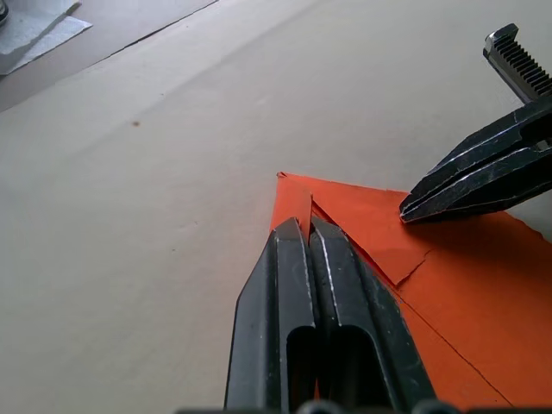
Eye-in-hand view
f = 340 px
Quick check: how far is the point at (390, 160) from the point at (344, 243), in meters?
0.11 meters
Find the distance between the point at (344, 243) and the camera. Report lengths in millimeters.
76 millimeters
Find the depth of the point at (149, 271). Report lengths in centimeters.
13 centimeters
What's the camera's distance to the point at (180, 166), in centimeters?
16 centimeters
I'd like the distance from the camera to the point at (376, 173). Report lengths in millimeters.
164 millimeters
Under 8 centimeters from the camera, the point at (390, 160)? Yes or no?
no
